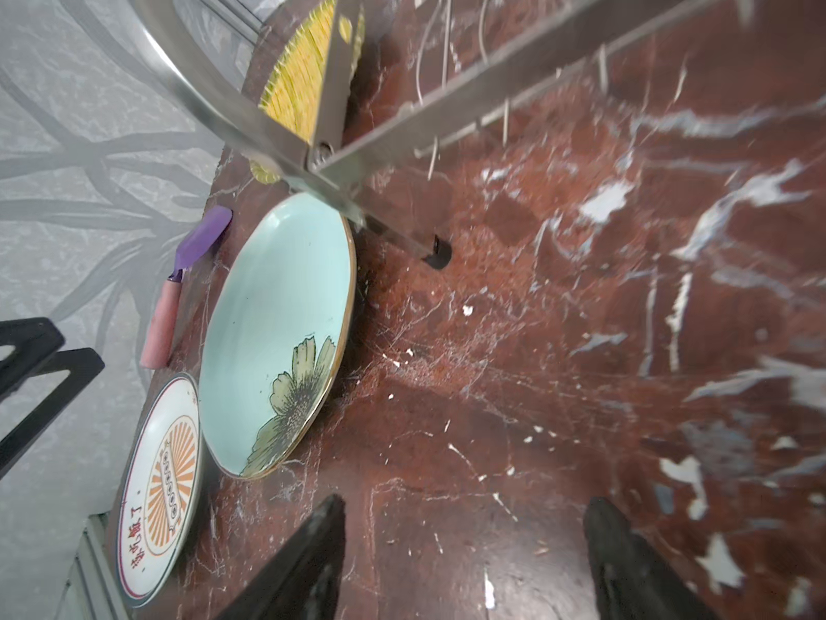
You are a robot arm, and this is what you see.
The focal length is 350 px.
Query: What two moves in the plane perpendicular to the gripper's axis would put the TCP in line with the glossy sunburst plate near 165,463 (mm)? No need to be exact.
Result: left 293 / down 196
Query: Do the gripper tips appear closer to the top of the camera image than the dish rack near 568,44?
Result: no
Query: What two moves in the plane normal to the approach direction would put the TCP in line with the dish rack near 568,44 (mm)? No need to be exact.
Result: right 27 / up 104
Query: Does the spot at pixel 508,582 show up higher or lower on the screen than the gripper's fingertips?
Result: lower
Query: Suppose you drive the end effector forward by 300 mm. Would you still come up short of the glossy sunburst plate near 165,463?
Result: no
